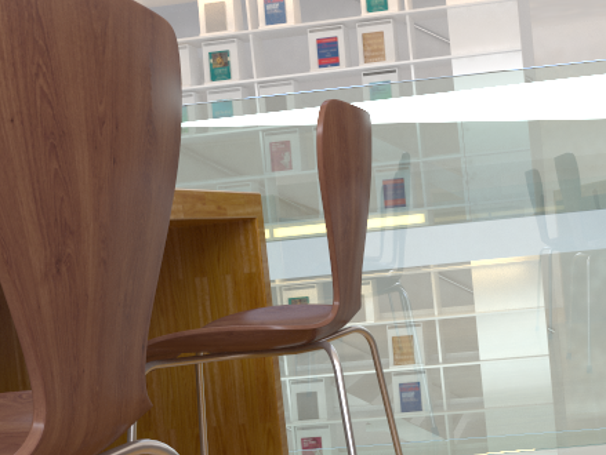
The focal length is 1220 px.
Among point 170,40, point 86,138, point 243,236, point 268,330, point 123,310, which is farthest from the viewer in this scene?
point 243,236

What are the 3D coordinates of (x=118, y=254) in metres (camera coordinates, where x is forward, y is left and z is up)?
(0.87, 0.13, -0.02)

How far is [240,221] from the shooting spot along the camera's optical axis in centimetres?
238

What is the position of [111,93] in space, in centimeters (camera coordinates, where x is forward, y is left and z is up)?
(84, 13, 9)

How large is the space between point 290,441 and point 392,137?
0.65 meters

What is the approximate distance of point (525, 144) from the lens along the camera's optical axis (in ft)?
7.97

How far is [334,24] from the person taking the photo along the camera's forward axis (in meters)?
8.48

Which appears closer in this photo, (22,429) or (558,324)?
(22,429)

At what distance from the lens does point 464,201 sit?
2.45m

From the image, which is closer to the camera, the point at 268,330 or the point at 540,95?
the point at 268,330

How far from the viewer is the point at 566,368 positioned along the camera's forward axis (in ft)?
7.94

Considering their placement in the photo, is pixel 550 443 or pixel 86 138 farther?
pixel 550 443

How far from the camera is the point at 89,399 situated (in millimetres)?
836

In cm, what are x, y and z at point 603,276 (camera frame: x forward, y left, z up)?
(241, -60, -10)

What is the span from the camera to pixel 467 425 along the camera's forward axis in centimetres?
245

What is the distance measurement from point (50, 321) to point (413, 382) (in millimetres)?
1749

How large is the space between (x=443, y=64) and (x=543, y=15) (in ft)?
11.0

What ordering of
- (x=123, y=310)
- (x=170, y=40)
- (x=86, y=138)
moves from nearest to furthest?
(x=86, y=138)
(x=123, y=310)
(x=170, y=40)

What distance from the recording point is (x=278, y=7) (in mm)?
8503

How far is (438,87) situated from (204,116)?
0.47 m

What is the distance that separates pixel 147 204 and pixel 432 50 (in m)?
9.76

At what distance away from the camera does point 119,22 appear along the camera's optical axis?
0.85 metres

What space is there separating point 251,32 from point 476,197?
6240mm
